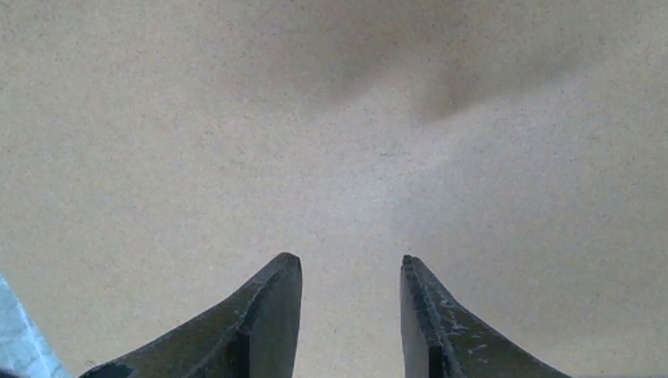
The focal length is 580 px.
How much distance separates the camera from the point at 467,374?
7.4 cm
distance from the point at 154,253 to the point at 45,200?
4.4 cm
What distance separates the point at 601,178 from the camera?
18.2 cm
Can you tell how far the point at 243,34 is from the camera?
18.0 cm
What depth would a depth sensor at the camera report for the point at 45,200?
22.2 cm
